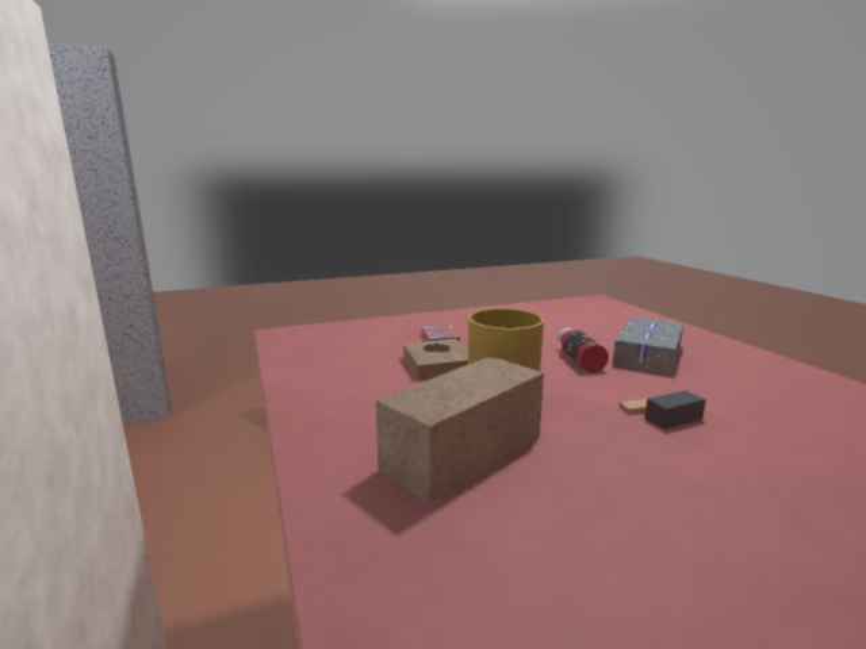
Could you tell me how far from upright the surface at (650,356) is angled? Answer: 0 deg
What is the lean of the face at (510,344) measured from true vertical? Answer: 0 deg
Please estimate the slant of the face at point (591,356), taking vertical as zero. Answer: 1 deg
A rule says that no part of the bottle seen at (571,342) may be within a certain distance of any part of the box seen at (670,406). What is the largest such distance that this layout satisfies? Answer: 0.137m
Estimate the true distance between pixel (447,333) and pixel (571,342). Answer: 0.221m
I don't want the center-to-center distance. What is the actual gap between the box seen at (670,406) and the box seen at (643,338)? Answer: 0.115m
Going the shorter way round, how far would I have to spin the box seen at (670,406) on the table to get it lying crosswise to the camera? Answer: 23 deg
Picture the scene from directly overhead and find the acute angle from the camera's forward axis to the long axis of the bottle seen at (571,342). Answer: 8 deg
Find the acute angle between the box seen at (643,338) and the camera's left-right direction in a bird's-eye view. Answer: 61 deg
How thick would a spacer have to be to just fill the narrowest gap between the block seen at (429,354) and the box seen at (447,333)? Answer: 0.036m
